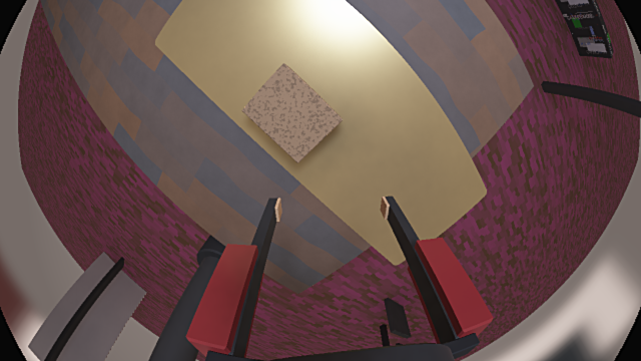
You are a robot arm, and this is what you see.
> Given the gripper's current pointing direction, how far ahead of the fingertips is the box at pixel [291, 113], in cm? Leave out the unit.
10.0
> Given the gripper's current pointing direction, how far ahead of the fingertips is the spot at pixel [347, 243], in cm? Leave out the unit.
12.2
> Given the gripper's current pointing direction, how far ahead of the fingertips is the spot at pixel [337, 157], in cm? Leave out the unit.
12.3
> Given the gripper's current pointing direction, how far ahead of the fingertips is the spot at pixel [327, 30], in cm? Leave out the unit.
12.5
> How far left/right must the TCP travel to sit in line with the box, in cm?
left 4.0
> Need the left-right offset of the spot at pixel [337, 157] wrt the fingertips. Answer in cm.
right 1.5
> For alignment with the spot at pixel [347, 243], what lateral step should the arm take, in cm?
right 3.6
